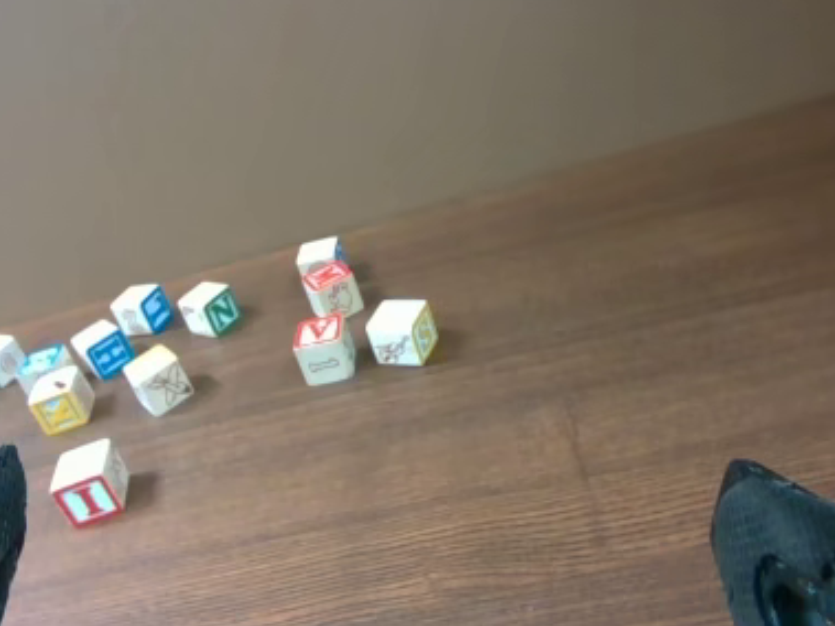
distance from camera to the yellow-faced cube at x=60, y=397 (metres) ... 0.477
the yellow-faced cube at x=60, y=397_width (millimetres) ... 40
